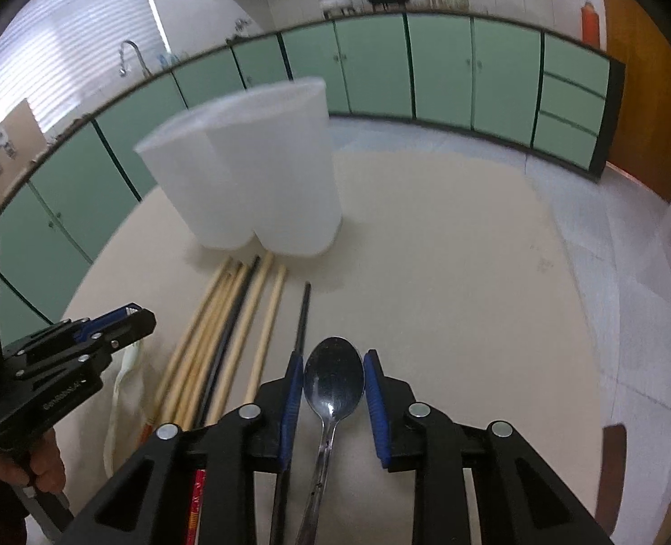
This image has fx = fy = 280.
[request] Does the dark metal spoon at pixel (333, 380) appear closer to the camera than the point at (169, 103) in this picture?
[reply] yes
[request] Find the depth of the point at (446, 426). In centimetres, please. Tell me briefly.
[reply] Roughly 6.8 cm.
[request] Distance from camera to the point at (278, 426): does it exceed 20 cm?
[reply] no
[request] distance camera the point at (248, 155)
In centimetres, please. Tell me briefly.
[reply] About 14.6 cm from the camera.
[request] How far apart are the point at (248, 155) and the dark metal spoon at pixel (333, 380) in real space, point to point, in centimetres? Tell me briefly.
[reply] 13.0 cm or so.
